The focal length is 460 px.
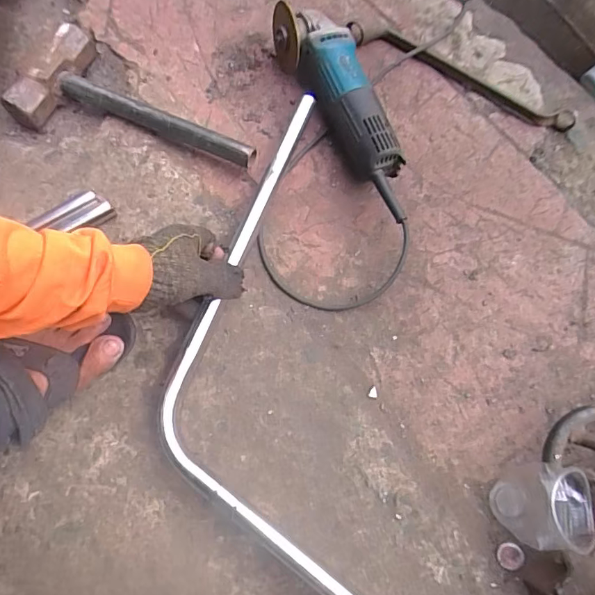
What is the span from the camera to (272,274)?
0.561 metres

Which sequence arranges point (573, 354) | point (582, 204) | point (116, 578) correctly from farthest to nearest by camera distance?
point (582, 204)
point (573, 354)
point (116, 578)

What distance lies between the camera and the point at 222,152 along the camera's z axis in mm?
566

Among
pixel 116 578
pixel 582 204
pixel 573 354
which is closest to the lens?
pixel 116 578

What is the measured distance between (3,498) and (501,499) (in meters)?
0.516

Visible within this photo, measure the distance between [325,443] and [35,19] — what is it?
723 mm

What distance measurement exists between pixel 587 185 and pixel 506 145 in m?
0.119

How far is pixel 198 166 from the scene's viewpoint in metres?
0.597

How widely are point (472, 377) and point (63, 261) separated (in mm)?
430

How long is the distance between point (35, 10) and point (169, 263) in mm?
542

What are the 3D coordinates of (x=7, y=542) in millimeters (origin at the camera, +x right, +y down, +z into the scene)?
(-293, 248, 469)

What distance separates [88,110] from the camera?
622 millimetres

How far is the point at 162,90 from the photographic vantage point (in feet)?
2.070

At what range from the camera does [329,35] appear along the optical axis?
0.560 m

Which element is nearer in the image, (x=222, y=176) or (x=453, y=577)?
(x=453, y=577)

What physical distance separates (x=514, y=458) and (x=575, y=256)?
0.822ft

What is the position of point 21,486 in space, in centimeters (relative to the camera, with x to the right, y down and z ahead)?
(-28.7, 19.7, 48.1)

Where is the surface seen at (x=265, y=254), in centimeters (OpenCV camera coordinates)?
(-3.8, -5.2, 56.4)

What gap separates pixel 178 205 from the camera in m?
0.575

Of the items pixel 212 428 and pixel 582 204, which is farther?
pixel 582 204

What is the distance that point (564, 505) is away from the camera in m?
0.431

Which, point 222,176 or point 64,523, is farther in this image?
point 222,176

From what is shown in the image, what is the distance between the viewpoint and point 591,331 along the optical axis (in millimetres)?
535
